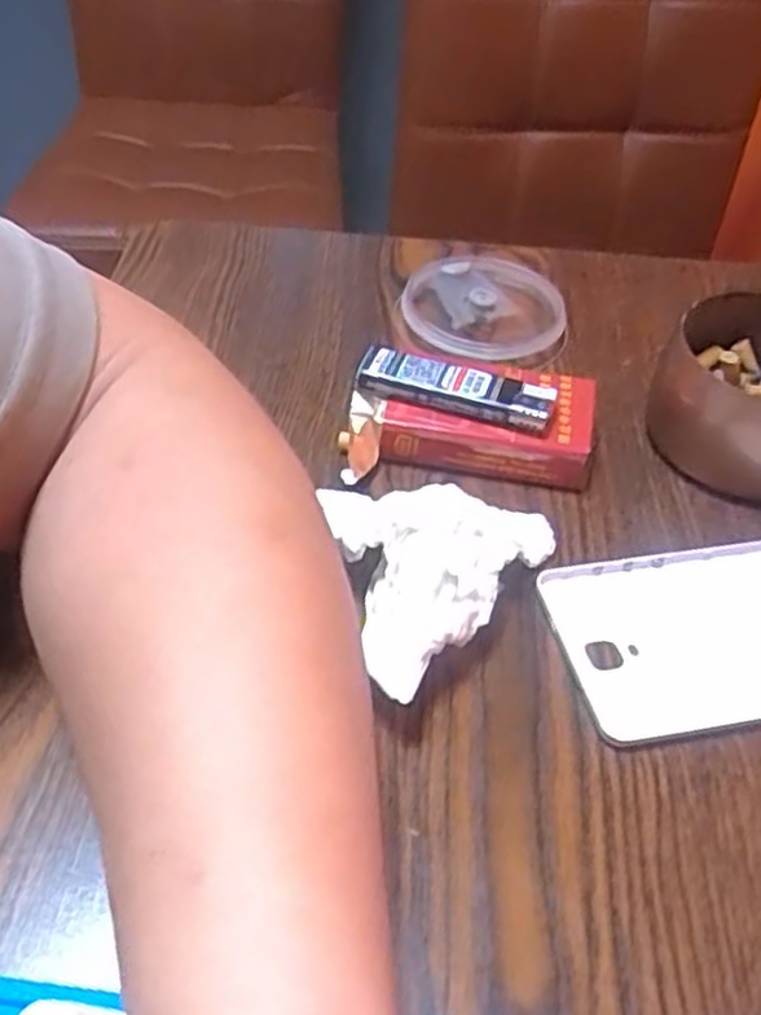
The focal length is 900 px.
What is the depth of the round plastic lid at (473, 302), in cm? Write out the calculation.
Opposite edges: (401, 292), (567, 325)
Actual size: about 8.5 cm
Size in the image = sqrt((567 - 401)^2 + (325 - 292)^2) = 169 px
Distance from the camera = focal length * actual size / size in the image = 900 * 8.5 / 169 = 45.3 cm
